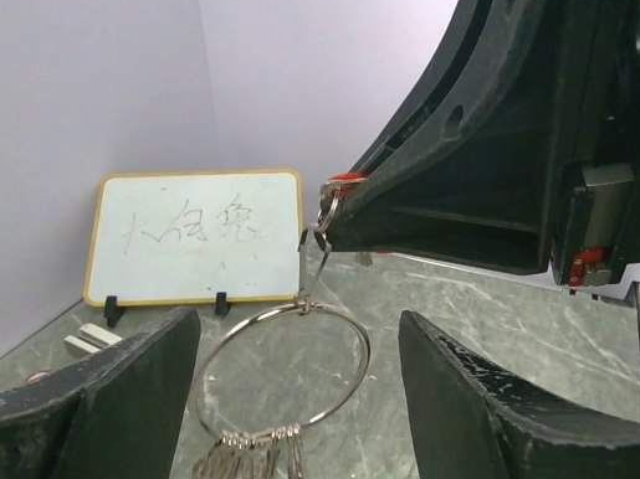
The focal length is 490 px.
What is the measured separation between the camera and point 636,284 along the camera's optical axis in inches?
27.32

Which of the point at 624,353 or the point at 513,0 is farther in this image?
the point at 624,353

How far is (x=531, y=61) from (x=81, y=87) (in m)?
0.68

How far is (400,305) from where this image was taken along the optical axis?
66.9cm

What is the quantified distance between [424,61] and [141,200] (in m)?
0.45

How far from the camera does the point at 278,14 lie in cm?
75.0

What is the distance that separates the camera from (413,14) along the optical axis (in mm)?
666

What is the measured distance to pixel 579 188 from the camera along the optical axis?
11.9 centimetres

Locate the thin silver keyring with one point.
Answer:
(282, 366)

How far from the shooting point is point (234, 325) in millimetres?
645

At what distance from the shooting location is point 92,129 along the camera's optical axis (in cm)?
68.6

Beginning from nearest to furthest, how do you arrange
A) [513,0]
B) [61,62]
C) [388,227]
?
[513,0] < [388,227] < [61,62]

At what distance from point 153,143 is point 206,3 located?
0.24 m

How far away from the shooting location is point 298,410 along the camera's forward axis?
518 millimetres

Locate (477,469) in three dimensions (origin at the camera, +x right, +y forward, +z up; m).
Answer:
(0.027, 0.082, -0.040)

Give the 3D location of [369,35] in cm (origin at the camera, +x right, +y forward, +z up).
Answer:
(7.0, 70.5, 29.0)

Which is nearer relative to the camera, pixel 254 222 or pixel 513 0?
pixel 513 0

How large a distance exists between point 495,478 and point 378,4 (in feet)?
2.32
